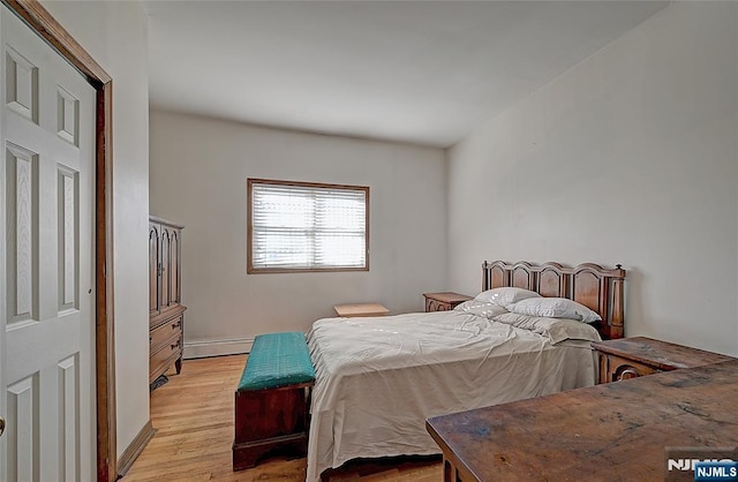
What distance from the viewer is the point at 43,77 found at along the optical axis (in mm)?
1235

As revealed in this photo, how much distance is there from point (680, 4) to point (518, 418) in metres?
2.82

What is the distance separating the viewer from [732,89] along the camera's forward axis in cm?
179

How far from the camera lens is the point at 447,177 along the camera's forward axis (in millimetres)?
4809

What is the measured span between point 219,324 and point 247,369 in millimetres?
2104

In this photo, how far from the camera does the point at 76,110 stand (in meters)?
1.47

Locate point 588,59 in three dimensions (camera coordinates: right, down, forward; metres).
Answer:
(1.85, -1.53, 2.60)

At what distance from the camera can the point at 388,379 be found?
1.87 metres

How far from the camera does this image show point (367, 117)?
3.71 m

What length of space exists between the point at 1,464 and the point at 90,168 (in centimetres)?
124

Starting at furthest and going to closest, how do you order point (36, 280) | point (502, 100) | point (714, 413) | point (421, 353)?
point (502, 100)
point (421, 353)
point (36, 280)
point (714, 413)

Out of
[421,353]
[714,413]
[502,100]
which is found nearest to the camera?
[714,413]

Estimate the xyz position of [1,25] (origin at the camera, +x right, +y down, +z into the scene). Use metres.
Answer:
(-1.21, -0.71, 1.02)

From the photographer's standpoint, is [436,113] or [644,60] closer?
[644,60]

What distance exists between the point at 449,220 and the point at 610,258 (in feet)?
8.05

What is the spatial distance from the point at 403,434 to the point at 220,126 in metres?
3.88

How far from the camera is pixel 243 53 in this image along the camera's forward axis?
8.31 ft

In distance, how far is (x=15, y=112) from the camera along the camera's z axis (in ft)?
3.62

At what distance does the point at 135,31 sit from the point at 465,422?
281 cm

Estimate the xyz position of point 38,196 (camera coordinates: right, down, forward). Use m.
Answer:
(-1.29, -0.17, 1.21)

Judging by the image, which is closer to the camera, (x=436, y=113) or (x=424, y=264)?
(x=436, y=113)

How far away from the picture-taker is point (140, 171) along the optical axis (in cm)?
203

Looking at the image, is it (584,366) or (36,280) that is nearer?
(36,280)
